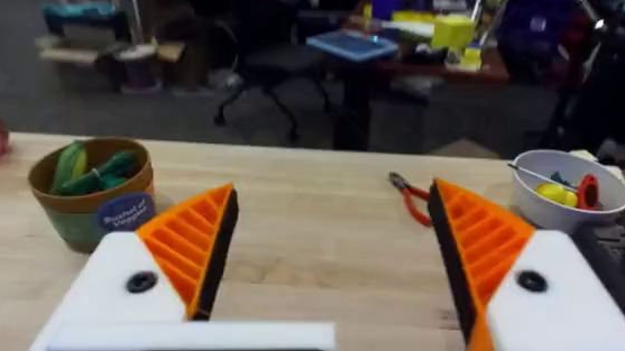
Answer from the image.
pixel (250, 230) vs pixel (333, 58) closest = pixel (250, 230)
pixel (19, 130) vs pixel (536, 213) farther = pixel (19, 130)
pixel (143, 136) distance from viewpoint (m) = 2.69
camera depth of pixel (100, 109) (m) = 3.02
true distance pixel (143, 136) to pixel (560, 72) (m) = 3.50
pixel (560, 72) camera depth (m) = 3.58
